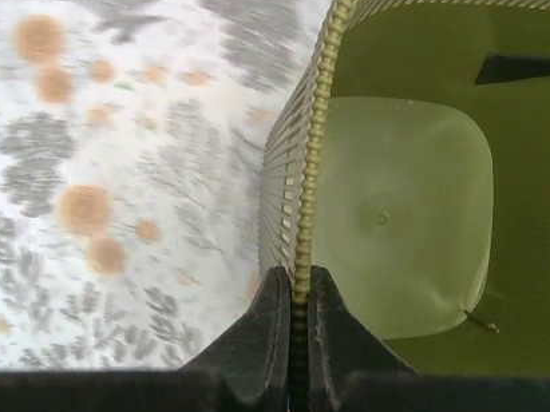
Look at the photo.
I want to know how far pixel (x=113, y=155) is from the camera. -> 0.443 meters
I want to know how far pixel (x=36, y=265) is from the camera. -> 0.434 meters
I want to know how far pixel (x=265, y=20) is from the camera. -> 0.457 meters
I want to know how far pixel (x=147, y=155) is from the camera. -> 0.444 meters
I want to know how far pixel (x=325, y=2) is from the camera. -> 0.461 meters
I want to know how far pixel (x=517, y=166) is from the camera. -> 0.313 meters
